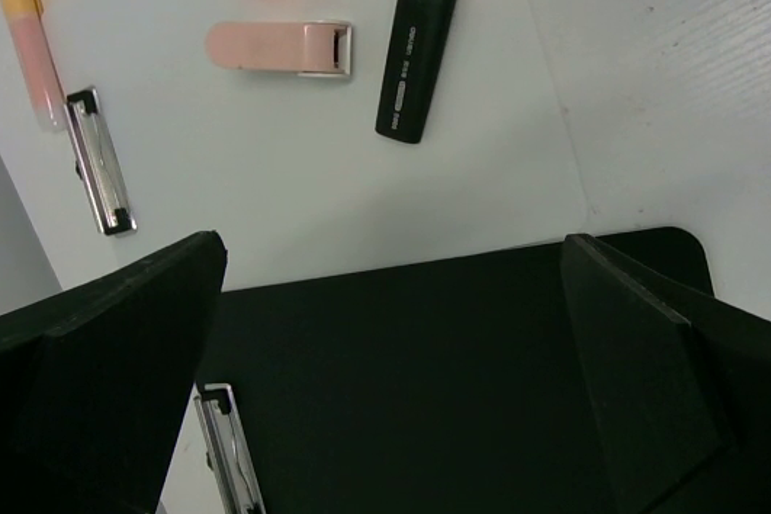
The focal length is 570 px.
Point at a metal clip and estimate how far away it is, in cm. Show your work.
Pixel: (99, 160)
Endpoints: (75, 92), (117, 232)
Span in the image = √((117 − 75)² + (232 − 92)²) = 146 px
Actual span ≈ 9.4 cm
Depth = focal length × actual span ÷ span in the image = 570 × 9.4 ÷ 146 = 36.7 cm
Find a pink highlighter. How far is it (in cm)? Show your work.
Pixel: (423, 22)
Endpoints: (393, 17), (448, 30)
Span in the image = √((448 − 393)² + (30 − 17)²) = 57 px
Actual span ≈ 2.6 cm
Depth = focal length × actual span ÷ span in the image = 570 × 2.6 ÷ 57 = 26.0 cm
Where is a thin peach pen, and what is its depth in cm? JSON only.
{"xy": [32, 37], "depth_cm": 36.7}
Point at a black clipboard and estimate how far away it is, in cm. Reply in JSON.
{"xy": [424, 408], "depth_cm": 29.5}
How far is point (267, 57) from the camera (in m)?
0.262
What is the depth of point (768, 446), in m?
0.063
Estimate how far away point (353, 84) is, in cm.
28.6
